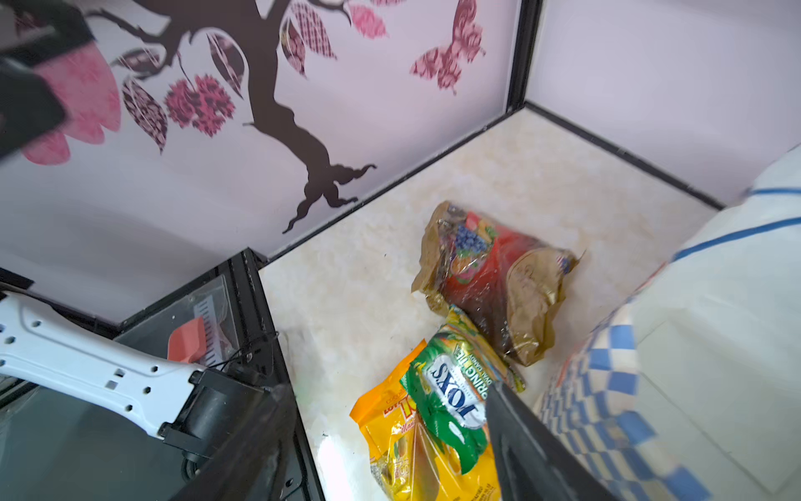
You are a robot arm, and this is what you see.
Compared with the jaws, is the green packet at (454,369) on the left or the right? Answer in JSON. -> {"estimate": "right"}
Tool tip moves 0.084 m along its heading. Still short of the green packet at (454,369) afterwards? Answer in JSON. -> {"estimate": true}
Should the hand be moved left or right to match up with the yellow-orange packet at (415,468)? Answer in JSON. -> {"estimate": "right"}
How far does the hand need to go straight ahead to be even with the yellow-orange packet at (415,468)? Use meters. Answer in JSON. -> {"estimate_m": 0.107}
